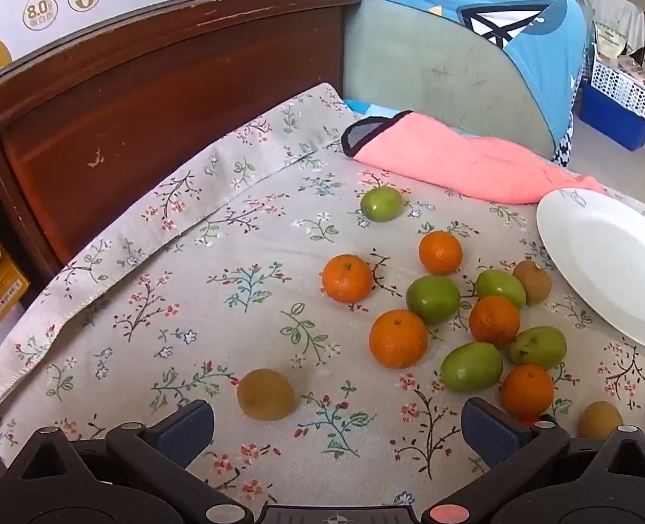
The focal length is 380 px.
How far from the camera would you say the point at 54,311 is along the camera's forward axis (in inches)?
8.79

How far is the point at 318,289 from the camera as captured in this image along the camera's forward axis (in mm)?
260

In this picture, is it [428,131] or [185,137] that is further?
[428,131]

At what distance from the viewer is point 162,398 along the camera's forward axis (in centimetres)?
20.2

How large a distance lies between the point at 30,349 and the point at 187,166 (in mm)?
202

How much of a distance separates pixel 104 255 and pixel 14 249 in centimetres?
20.4

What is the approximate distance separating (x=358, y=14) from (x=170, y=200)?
38.8 cm

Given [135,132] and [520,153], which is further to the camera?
[520,153]

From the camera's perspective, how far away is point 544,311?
9.49 inches

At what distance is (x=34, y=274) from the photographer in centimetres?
36.7

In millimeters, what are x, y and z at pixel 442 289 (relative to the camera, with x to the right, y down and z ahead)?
(73, 16, 226)

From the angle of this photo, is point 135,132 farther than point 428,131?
No

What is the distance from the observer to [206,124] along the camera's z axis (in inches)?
13.73

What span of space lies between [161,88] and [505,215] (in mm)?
327

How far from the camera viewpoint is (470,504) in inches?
2.23

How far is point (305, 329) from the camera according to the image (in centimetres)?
23.7

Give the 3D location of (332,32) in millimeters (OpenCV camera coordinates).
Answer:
(10, -317, 460)

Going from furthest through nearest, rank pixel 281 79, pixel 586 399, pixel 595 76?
pixel 595 76, pixel 281 79, pixel 586 399

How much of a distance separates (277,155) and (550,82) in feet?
1.131

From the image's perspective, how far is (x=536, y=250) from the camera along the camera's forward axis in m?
0.291

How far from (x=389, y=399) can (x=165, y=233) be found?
0.704 ft

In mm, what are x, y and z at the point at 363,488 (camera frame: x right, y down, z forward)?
(20, 112, 166)

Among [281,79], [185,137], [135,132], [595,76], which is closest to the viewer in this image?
[135,132]
